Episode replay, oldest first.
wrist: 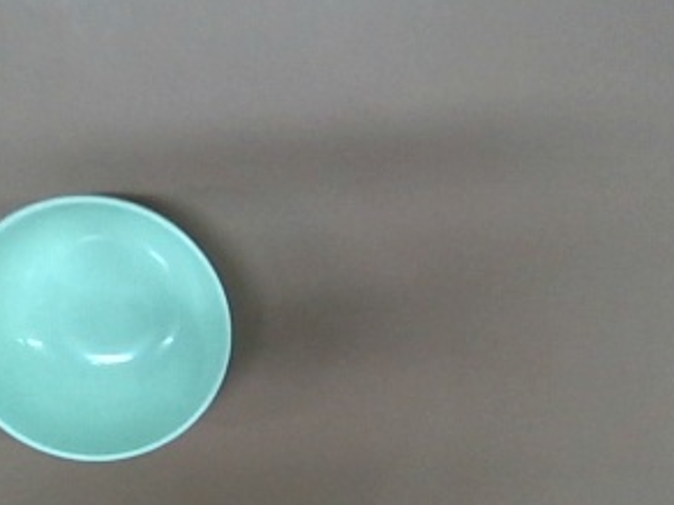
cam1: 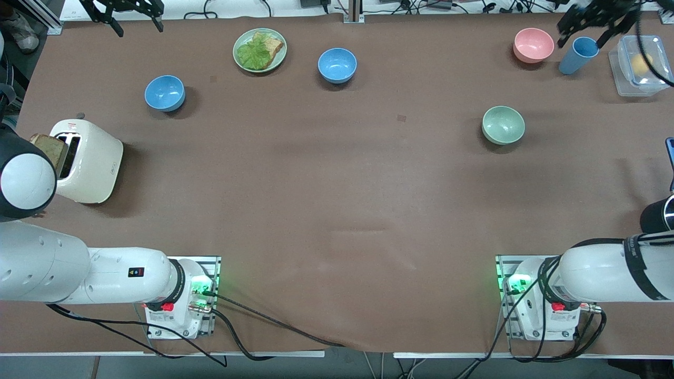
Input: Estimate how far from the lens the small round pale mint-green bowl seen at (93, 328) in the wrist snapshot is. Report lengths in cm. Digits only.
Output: 46.7
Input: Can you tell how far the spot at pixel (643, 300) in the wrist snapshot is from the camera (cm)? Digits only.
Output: 50.0
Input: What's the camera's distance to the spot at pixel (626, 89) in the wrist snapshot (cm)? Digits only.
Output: 46.6
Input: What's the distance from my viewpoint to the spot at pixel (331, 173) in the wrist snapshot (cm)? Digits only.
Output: 46.4
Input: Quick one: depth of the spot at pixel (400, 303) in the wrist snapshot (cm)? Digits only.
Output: 48.7
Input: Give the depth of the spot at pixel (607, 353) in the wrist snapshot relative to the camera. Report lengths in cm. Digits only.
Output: 50.6
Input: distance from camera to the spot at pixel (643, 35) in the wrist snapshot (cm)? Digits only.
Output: 46.0
